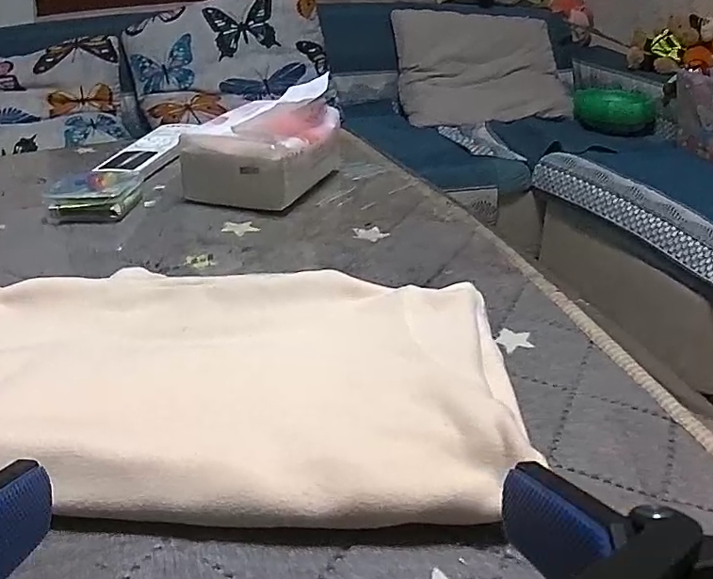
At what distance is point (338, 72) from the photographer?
2.181 meters

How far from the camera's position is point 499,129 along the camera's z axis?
2046mm

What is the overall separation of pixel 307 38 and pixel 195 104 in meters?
0.411

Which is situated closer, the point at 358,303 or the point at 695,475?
the point at 695,475

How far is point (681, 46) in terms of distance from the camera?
204.3 cm

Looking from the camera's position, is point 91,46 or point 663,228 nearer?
point 663,228

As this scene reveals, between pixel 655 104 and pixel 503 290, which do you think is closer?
pixel 503 290

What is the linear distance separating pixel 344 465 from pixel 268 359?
0.072m

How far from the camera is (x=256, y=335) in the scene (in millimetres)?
306

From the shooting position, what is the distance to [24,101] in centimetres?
175.8

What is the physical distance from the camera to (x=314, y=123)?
20.83 inches

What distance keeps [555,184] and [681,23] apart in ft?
3.009

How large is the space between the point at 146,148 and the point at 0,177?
14.1 centimetres

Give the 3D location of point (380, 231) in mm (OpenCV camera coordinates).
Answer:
(16, -39, 473)

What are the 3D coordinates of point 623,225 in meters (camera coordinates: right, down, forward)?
(0.609, -0.144, 1.511)

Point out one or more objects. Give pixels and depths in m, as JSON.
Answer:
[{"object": "blue sofa", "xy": [654, 202], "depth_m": 1.474}]

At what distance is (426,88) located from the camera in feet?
7.163

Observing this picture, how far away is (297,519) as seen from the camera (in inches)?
8.59
